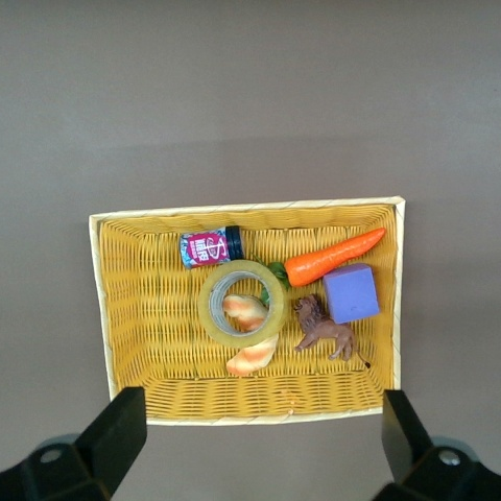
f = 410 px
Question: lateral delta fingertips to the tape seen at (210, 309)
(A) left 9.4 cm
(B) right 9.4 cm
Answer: (A)

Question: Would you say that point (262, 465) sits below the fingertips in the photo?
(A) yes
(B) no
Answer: (A)

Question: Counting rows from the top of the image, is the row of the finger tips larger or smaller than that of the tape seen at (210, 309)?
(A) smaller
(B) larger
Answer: (B)

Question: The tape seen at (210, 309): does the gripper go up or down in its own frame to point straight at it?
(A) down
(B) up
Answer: (A)

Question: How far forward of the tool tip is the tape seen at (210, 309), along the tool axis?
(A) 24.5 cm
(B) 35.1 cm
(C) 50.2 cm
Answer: (B)

